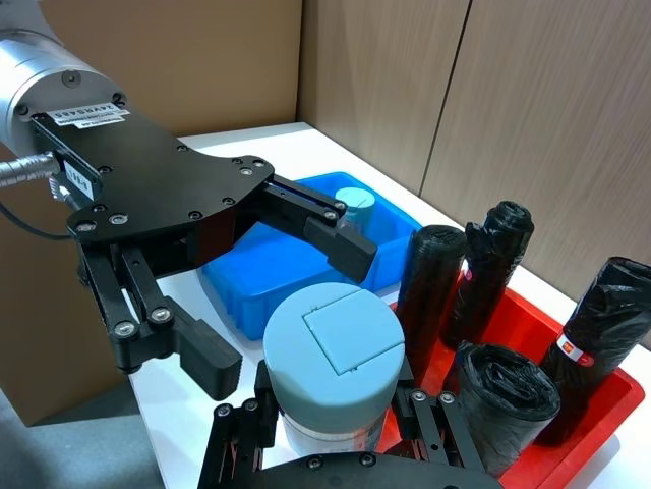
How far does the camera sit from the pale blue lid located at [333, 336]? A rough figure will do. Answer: The range from the camera to the pale blue lid located at [333, 336] is 5 inches.
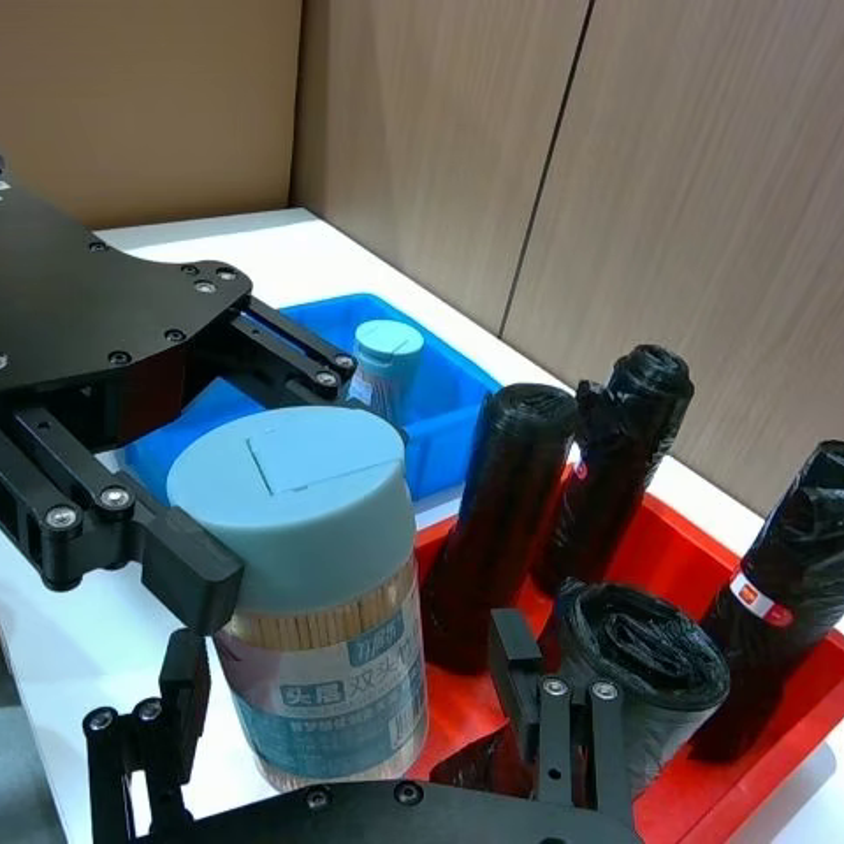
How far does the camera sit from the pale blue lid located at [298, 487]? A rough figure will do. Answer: The range from the camera to the pale blue lid located at [298, 487] is 5 inches.
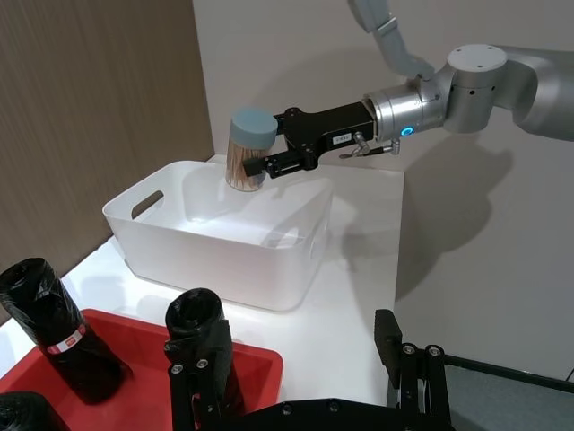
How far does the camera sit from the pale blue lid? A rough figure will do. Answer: The range from the camera to the pale blue lid is 15 inches.
